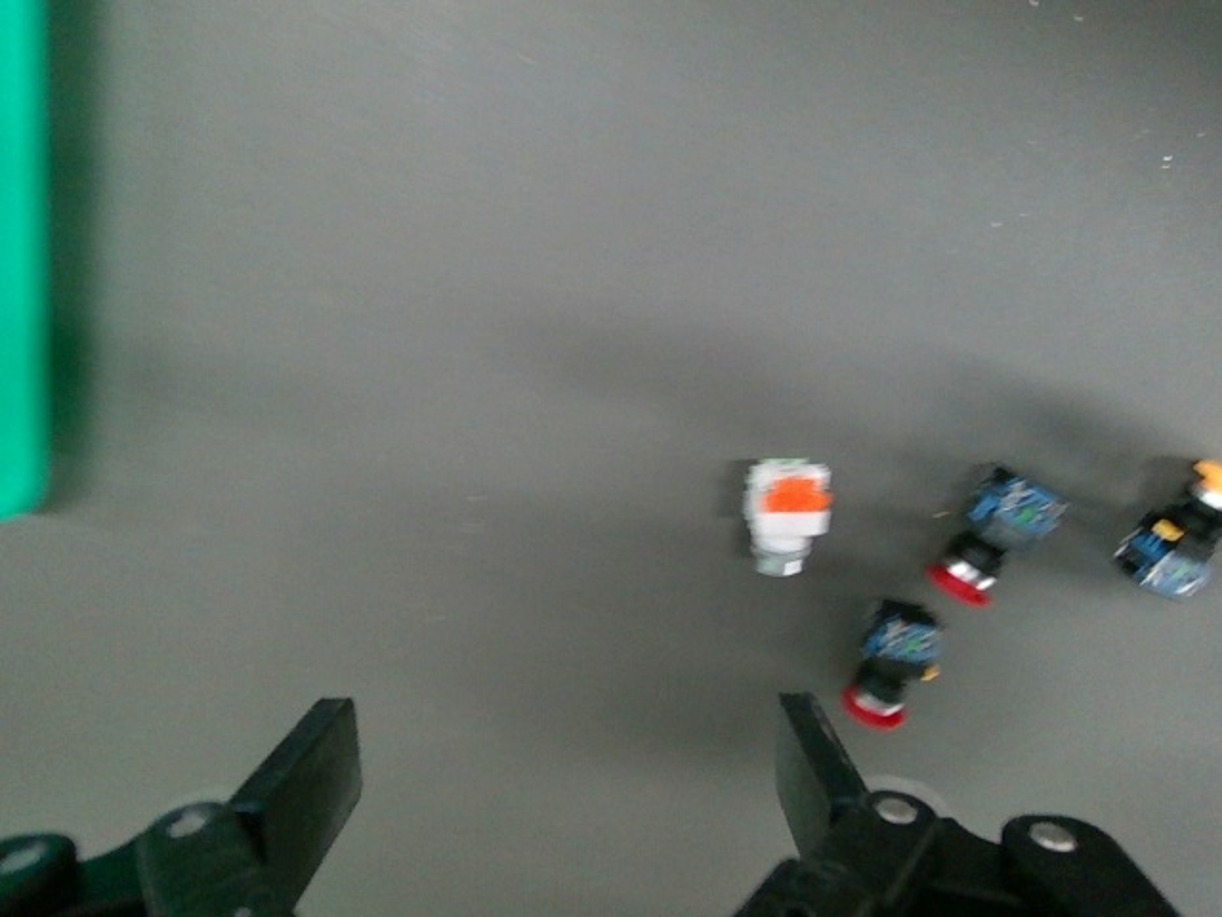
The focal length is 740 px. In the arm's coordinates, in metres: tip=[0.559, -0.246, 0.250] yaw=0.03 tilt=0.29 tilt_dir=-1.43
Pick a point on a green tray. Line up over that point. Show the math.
Green tray: at (14, 277)
Spot straight below the gripper: (579, 407)
Error right in the image ~ -0.252 m
Error up in the image ~ 0.081 m
Image right, in the arm's axes = (cos(yaw), sin(yaw)) = (cos(0.03), sin(0.03)) = (1.000, 0.030)
Image up, in the arm's axes = (-sin(yaw), cos(yaw)) = (-0.030, 1.000)
Move = error right * image right + error up * image up = -0.252 * (1.000, 0.030) + 0.081 * (-0.030, 1.000) = (-0.254, 0.073) m
Goal = tip + move = (0.559, -0.246) + (-0.254, 0.073) = (0.305, -0.173) m
Distance to move = sqrt((-0.254)**2 + 0.073**2) = 0.264 m
Already lined up (within 0.02 m)? 0.264 >= 0.02, so no
